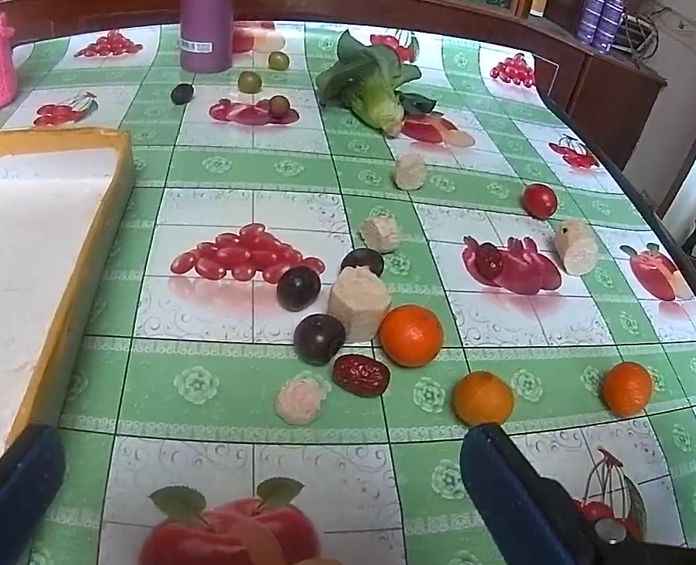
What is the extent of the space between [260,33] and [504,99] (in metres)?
0.338

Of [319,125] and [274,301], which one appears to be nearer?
[274,301]

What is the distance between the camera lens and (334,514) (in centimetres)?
19.7

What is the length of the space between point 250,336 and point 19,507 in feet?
0.617

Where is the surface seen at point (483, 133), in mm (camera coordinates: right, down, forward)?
(156, -164, 505)

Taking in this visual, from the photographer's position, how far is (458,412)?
0.245m

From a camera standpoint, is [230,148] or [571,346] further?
[230,148]

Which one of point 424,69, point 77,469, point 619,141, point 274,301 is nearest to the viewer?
point 77,469

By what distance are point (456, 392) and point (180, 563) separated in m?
0.161

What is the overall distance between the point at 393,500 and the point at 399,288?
0.139 m

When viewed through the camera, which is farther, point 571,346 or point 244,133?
point 244,133

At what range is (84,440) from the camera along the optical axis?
19.2 cm

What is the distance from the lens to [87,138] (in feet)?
0.980

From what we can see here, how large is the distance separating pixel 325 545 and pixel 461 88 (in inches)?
22.44

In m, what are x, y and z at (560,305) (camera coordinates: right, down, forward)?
(0.159, 0.016, 0.329)

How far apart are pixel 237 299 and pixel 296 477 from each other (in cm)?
11.3

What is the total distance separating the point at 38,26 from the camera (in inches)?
37.89

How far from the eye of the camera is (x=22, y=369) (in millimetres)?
206

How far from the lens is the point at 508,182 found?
437 millimetres

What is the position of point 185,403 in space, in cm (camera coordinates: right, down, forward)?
(-8.0, 6.1, 22.1)

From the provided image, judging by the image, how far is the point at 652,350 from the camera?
0.318 metres

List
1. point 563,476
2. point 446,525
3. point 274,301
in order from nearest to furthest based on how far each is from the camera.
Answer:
point 446,525 < point 563,476 < point 274,301

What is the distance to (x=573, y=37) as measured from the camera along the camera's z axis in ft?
4.213
